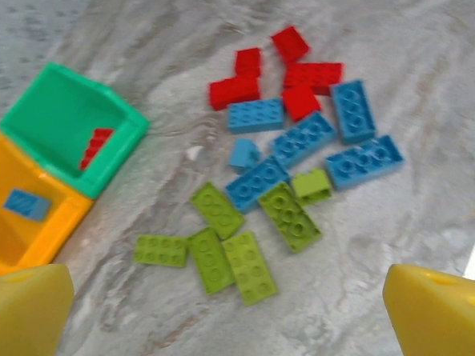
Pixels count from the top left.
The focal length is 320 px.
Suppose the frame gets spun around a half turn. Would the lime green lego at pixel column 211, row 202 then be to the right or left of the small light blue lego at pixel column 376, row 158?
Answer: right
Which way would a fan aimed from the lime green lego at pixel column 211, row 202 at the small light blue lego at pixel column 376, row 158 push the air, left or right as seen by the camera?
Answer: right
